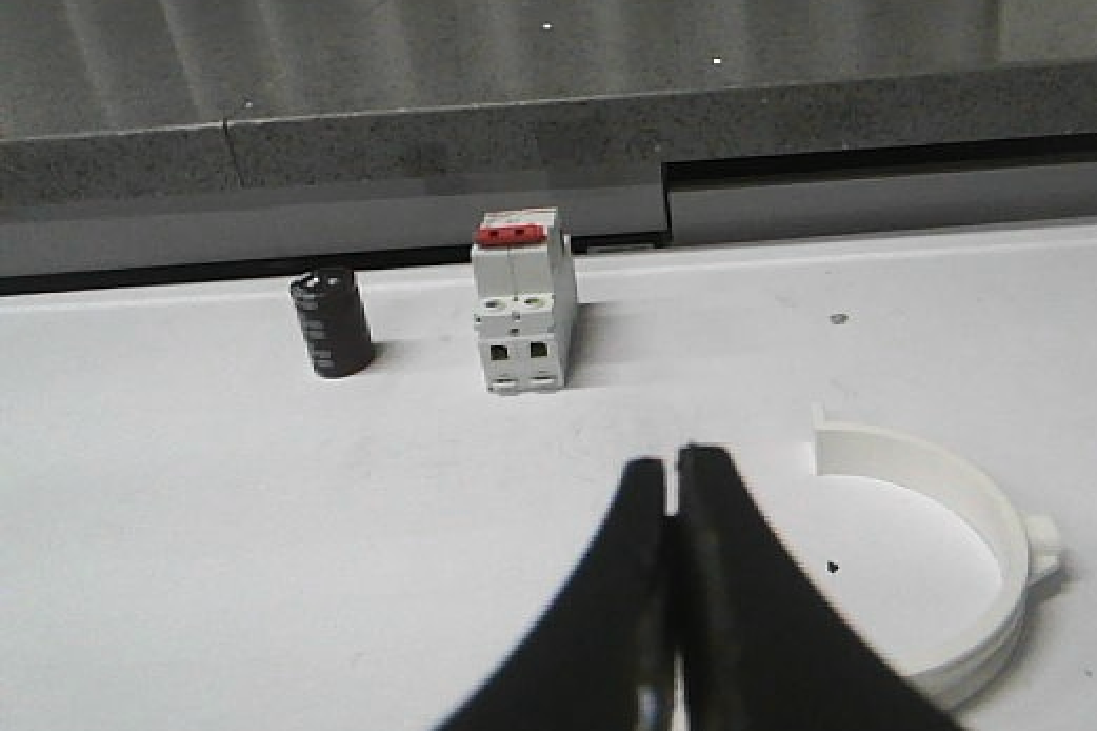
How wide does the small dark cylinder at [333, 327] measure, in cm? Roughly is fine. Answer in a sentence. Edge to edge, the small dark cylinder at [333, 327] spans 3 cm.
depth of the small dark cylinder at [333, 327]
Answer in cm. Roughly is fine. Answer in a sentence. From where the picture was taken, the small dark cylinder at [333, 327] is about 49 cm away.
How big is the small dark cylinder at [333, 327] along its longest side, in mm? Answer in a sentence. The estimate for the length of the small dark cylinder at [333, 327] is 52 mm.
